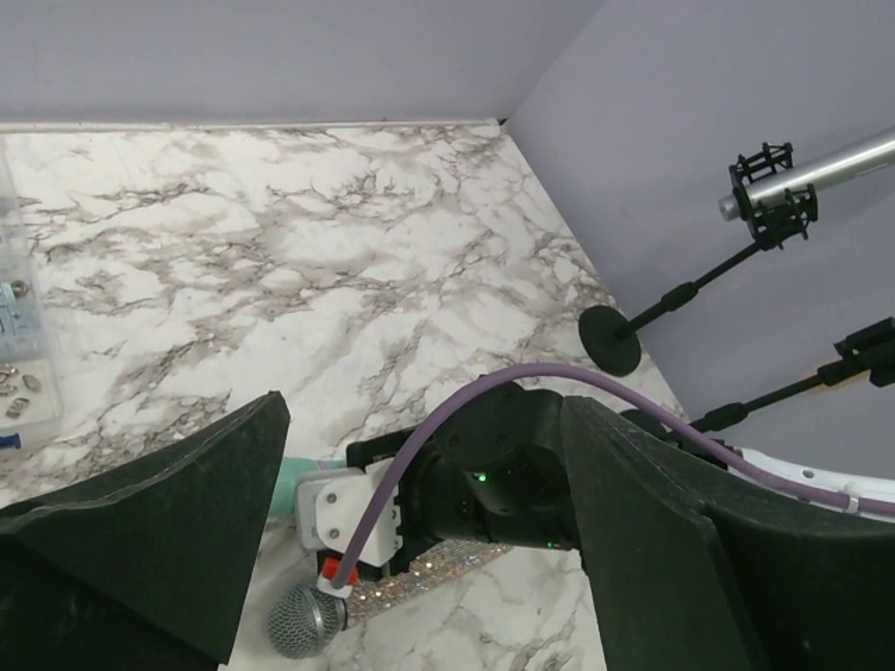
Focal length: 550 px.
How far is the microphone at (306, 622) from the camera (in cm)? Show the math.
Physical size ≈ 4.5 cm
Endpoints: (282, 597), (327, 643)
Size in pixels = √((327 − 282)² + (643 − 597)²) = 64 px
Distance from the camera = focal length × physical size ÷ size in pixels = 550 × 4.5 ÷ 64 = 38.7 cm
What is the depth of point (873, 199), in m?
0.626
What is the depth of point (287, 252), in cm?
56.4
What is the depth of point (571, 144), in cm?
87.4
